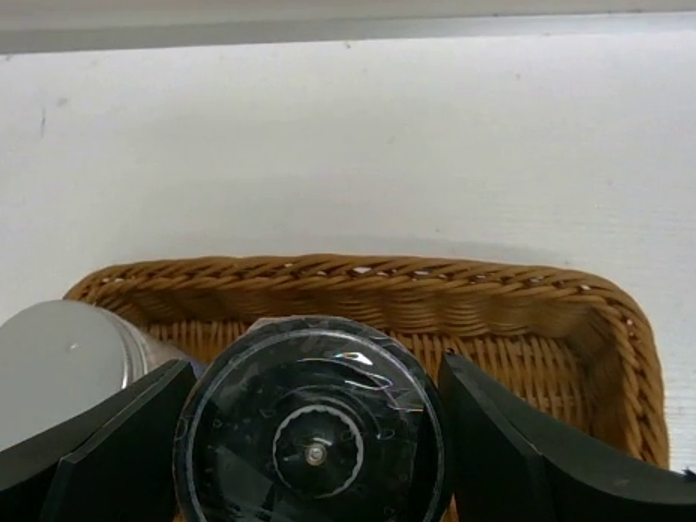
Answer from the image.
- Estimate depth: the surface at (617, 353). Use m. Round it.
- 0.26 m.
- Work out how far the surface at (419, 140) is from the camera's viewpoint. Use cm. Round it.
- 38 cm.
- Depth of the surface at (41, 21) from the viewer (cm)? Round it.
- 47 cm.
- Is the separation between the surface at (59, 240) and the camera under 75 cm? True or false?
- True.
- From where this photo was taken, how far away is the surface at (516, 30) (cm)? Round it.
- 41 cm.
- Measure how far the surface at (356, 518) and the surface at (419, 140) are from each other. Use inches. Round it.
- 12 in.
